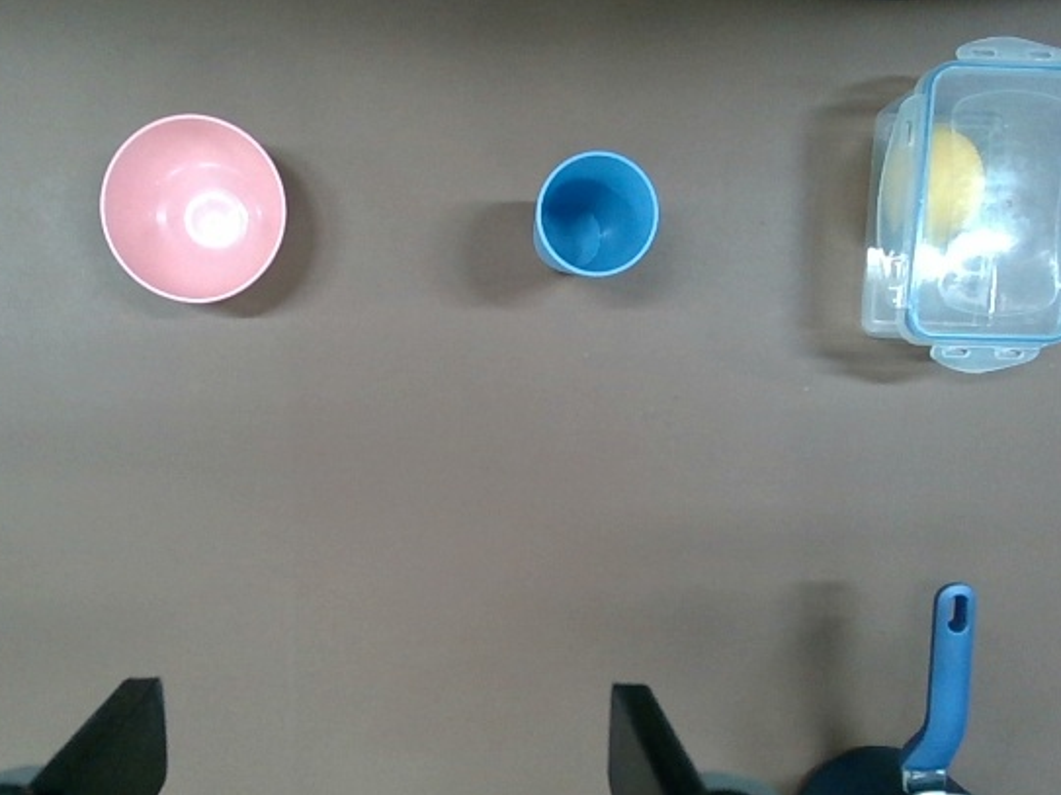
Operator: Does the pink bowl fit in 31 cm of space side to side?
Robot: yes
Operator: What distance separates the blue cup from the camera (centimeters)?
Robot: 59.3 cm
Operator: What's the camera depth reading for the pink bowl (centimeters)?
Robot: 58.8 cm
Operator: What is the direct line distance between the blue cup near <598, 211> and the pink bowl near <194, 208> (centimeters)?
Robot: 31.6 cm
